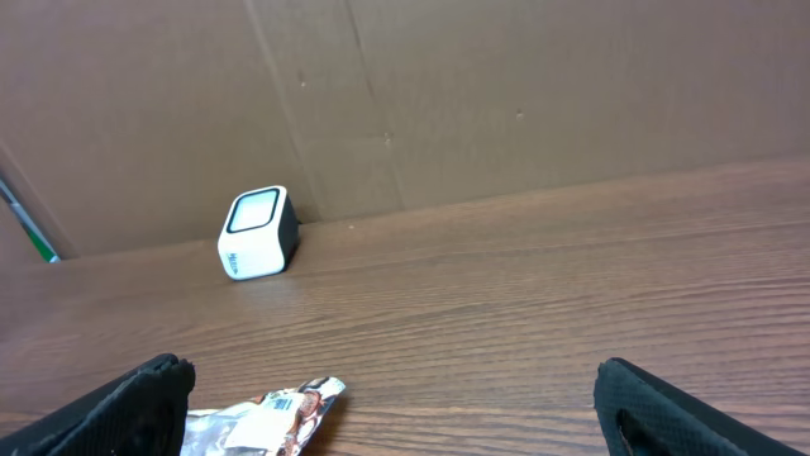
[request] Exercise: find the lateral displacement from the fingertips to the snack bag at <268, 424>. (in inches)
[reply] left by 3.7 inches
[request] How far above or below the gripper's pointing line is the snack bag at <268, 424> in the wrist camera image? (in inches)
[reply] down by 6.9 inches
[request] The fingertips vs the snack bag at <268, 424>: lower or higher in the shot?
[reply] higher
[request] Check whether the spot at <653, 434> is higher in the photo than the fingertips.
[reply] no
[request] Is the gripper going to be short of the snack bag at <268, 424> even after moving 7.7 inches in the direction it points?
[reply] no
